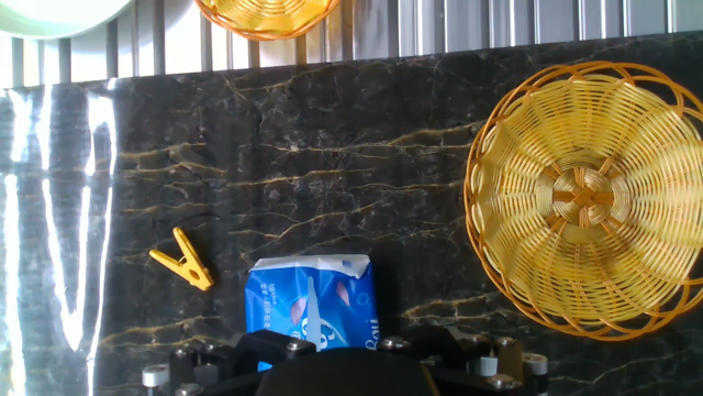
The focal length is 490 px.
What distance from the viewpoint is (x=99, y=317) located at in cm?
41.7

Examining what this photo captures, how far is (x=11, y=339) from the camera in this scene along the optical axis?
0.416m

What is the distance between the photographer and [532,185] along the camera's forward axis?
0.412 meters

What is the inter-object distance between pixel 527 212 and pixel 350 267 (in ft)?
0.504

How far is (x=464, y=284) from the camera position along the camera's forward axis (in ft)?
1.387

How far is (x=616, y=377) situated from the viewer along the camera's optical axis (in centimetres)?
42.2

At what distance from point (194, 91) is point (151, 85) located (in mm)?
37

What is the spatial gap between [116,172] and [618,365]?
45.4cm

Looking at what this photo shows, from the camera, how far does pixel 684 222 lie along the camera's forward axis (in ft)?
1.311

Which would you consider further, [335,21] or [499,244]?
[335,21]

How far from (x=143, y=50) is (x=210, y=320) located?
0.770 ft

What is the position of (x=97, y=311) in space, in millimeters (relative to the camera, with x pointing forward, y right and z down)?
(417, -216, 99)

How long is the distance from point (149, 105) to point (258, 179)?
0.110 metres

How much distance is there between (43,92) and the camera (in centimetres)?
41.7

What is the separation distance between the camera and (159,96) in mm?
419

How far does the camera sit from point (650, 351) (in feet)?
1.385

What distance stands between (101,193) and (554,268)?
1.253 feet

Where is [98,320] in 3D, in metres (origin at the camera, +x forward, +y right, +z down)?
(0.417, -0.215, 0.106)

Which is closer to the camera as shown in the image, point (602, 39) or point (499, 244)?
point (499, 244)

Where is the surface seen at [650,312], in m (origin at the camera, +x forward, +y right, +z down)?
(0.399, 0.237, 0.096)
